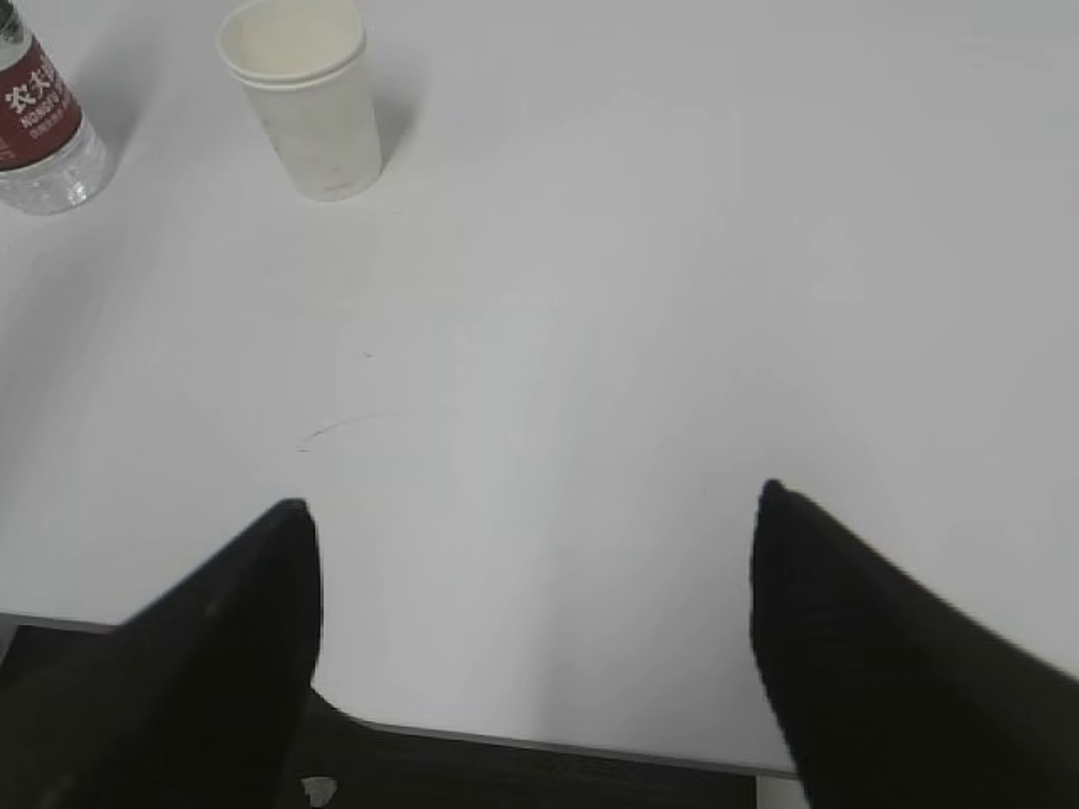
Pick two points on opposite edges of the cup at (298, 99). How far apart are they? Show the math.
Real size: about 5.7 cm
Edge pixels: (253, 106), (370, 90)
Apparent size = sqrt((370 - 253)^2 + (106 - 90)^2) = 118 px
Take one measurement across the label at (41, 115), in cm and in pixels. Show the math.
Real size: about 5.7 cm
Edge pixels: (41, 48), (41, 159)
Apparent size = 159 - 48 = 111 px
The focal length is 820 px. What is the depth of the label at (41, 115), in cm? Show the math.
Depth = focal length * real size / apparent size = 820 * 5.7 / 111 = 42.1 cm
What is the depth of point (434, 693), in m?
0.317
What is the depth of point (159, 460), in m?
0.382
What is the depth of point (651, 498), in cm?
35.5
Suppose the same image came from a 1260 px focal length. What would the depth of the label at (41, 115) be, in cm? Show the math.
Depth = focal length * real size / apparent size = 1260 * 5.7 / 111 = 64.7 cm
